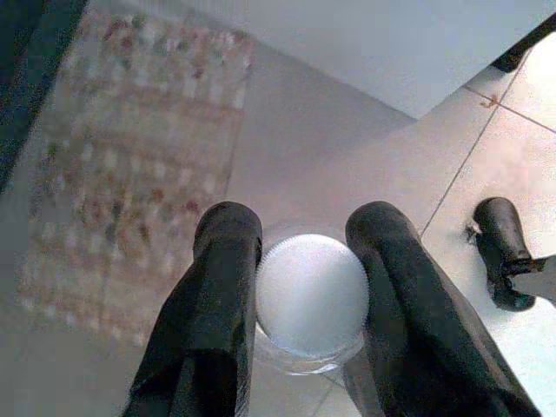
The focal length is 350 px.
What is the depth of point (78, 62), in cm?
68.0
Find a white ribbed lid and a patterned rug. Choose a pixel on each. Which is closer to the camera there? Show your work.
White ribbed lid: at (311, 280), depth ≈ 8.2 cm
Patterned rug: at (137, 123), depth ≈ 67.2 cm
Comparison: 8.2 < 67.2
Answer: white ribbed lid
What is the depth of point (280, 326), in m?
0.080
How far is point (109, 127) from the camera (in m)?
0.678
